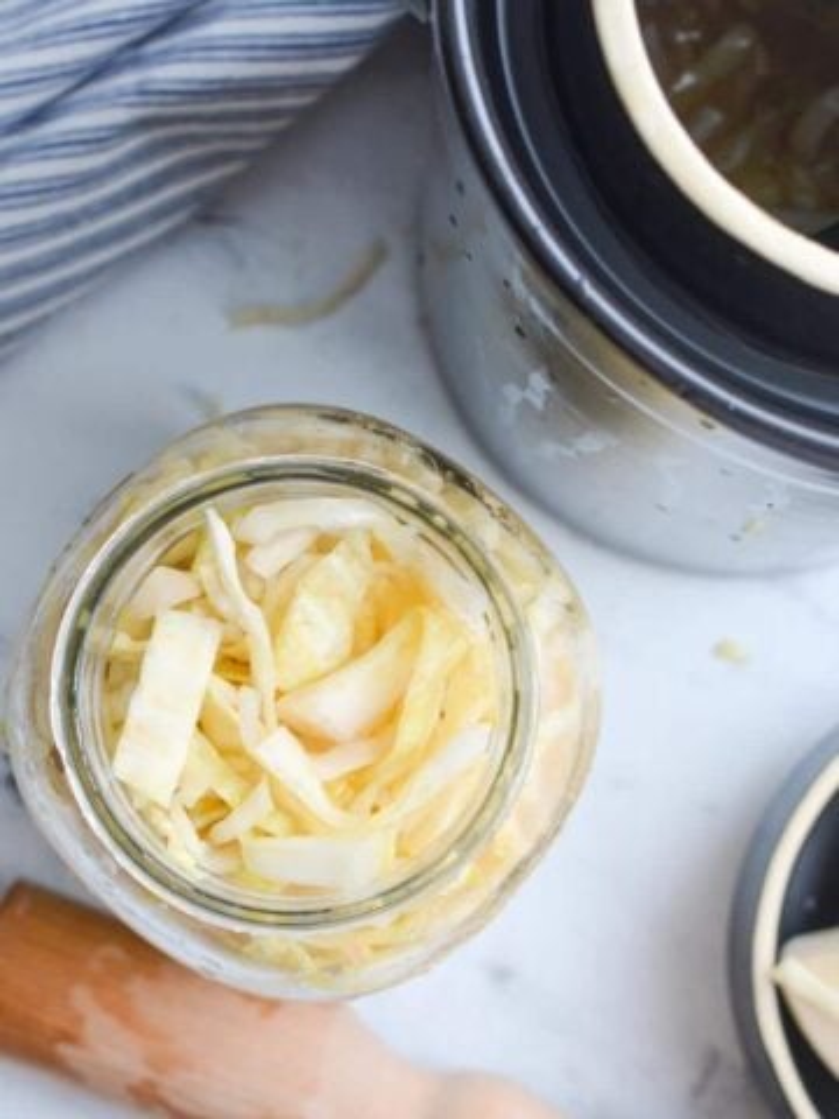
Distance from the point at 336,294 to the glass jar rim located at 82,656?
1. 110 millimeters
2. 77 millimeters
=> 1
I want to know how far the point at 551,940 is from the point at 499,131.
1. 353 millimeters
2. 79 millimeters
3. 168 millimeters
4. 744 millimeters
=> 3
Estimate the distance between the camera and the point at 418,528.
1. 1551 millimeters
2. 884 millimeters
3. 287 millimeters
4. 504 millimeters
=> 4
